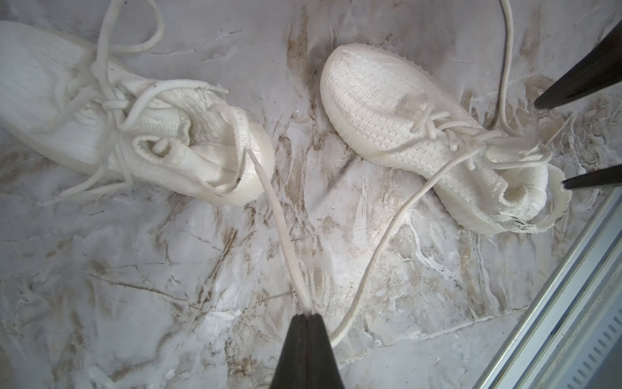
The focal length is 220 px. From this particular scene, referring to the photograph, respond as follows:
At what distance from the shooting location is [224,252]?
0.21 meters

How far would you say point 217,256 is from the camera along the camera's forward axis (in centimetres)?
21.3

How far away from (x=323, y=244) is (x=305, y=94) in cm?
14.1

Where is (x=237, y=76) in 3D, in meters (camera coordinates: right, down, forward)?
(-0.066, -0.111, 0.205)

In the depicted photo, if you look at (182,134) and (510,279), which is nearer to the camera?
(182,134)

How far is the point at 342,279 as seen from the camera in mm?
231

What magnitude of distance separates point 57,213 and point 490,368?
48.2 cm

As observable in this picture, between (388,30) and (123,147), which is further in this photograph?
(388,30)

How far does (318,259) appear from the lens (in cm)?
22.6

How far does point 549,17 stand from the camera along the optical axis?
24.4 centimetres

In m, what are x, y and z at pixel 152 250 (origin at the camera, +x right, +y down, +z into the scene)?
(-0.145, 0.042, 0.205)

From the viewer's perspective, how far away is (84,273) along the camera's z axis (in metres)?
0.20

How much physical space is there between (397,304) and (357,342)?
5.8 cm

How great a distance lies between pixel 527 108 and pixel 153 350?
1.516 ft

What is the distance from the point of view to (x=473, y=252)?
0.25 meters

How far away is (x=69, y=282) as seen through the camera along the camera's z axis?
198mm

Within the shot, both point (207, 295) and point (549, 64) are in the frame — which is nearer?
point (207, 295)
